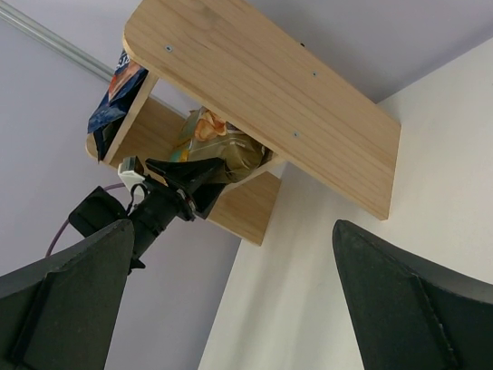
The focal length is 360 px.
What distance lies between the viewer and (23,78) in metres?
0.865

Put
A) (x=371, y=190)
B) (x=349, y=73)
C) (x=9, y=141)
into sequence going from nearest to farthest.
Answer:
(x=371, y=190) < (x=349, y=73) < (x=9, y=141)

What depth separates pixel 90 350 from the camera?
10.6 cm

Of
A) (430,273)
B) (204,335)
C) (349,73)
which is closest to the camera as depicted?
(430,273)

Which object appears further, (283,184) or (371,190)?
(283,184)

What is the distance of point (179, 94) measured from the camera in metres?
0.946

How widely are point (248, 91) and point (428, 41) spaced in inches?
14.76

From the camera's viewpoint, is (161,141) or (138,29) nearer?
(138,29)

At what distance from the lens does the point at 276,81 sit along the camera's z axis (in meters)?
0.532

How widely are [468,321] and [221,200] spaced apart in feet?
2.668

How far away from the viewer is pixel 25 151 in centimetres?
82.7

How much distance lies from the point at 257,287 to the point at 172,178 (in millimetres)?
382

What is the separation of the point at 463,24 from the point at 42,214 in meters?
0.930

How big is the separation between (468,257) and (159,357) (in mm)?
727

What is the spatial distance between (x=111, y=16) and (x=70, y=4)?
0.335ft

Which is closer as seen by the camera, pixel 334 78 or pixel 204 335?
pixel 334 78

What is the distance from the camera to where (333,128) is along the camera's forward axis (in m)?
0.570

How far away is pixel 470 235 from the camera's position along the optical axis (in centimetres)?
44.5

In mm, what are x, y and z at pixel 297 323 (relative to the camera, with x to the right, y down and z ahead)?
(90, 247, 637)

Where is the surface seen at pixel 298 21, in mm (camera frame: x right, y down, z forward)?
(99, -311, 673)

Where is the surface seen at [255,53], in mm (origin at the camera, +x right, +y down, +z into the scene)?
(13, -196, 525)

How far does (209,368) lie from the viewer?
0.811 m

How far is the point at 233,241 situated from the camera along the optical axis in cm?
104.5
